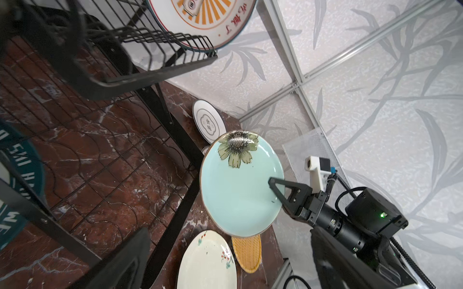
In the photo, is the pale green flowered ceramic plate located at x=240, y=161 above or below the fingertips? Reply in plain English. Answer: In the photo, the pale green flowered ceramic plate located at x=240, y=161 is above the fingertips.
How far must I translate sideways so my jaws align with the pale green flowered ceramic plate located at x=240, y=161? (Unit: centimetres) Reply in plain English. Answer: 2.1 cm right to line up with the pale green flowered ceramic plate located at x=240, y=161.
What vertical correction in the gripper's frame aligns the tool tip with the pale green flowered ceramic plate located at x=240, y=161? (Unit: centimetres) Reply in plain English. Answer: In the gripper's frame, the vertical correction needed to align with the pale green flowered ceramic plate located at x=240, y=161 is 10.2 cm down.
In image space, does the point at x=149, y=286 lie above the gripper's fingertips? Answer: No.
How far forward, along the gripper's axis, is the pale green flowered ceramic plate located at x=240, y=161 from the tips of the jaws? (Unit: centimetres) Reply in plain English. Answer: The pale green flowered ceramic plate located at x=240, y=161: 23.3 cm.
